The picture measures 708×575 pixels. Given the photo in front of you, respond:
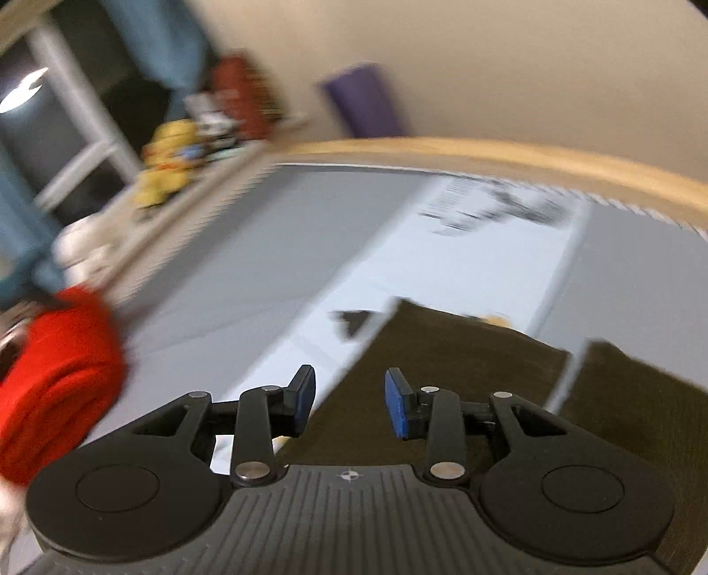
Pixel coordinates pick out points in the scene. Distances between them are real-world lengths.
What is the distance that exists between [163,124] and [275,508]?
6.866 ft

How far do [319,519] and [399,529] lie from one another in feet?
0.043

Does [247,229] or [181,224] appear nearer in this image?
[247,229]

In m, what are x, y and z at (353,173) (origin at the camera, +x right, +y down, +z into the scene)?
(-0.001, -0.337, 0.869)

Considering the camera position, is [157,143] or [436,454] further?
[157,143]

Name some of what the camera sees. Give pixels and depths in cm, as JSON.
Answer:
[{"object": "pants", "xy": [442, 376], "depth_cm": 35.9}]

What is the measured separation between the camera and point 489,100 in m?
0.815

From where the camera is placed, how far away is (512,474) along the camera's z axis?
52 millimetres

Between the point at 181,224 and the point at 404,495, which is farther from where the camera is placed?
the point at 181,224

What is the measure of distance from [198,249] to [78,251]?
535 mm

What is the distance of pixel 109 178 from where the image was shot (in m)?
1.467

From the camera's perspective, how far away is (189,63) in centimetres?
116.8

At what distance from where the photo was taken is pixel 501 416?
0.249ft

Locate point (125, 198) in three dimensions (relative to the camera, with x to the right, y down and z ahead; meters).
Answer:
(-1.320, -0.562, 1.530)

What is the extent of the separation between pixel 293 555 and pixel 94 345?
0.888 m

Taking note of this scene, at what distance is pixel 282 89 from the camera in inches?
43.65

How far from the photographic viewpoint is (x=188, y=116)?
1290mm

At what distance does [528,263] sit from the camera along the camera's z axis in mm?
406
